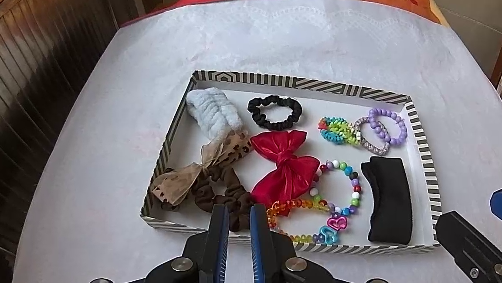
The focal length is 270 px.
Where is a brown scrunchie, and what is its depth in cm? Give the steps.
Position in the image: (239, 201)
Opposite edges: (203, 170), (243, 229)
Size in the image = √((243 − 203)² + (229 − 170)²) = 71 px
Actual size ≈ 7.7 cm
Depth = focal length × actual size / size in the image = 270 × 7.7 / 71 = 29.3 cm
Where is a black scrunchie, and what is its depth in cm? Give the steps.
Position in the image: (260, 119)
Opposite edges: (247, 107), (299, 117)
Size in the image = √((299 − 247)² + (117 − 107)²) = 53 px
Actual size ≈ 7.1 cm
Depth = focal length × actual size / size in the image = 270 × 7.1 / 53 = 36.2 cm
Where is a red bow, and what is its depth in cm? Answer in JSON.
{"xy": [284, 184], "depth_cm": 29.2}
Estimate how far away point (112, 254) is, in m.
0.261
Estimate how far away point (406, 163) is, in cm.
31.7
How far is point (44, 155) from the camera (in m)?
0.439
